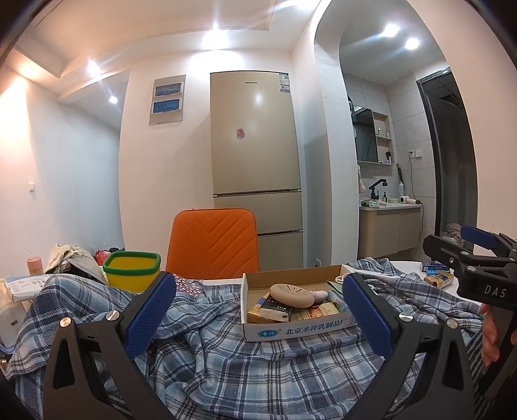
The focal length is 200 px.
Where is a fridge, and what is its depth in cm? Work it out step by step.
Location: (255, 168)
Edges: (212, 173), (299, 167)
Span in the image = √((299 − 212)² + (173 − 167)²) = 87 px
Actual span ≈ 52.4 cm
Distance = focal length × actual span ÷ span in the image = 200 × 52.4 ÷ 87 = 120.5 cm
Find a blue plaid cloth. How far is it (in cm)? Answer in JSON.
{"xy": [258, 365], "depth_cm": 21.1}
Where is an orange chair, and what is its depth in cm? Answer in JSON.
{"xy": [213, 244], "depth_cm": 72.0}
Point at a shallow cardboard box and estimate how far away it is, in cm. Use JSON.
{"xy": [291, 333], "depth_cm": 26.6}
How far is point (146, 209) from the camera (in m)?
1.55
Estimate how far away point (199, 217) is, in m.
0.74
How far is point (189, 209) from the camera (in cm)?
160.9
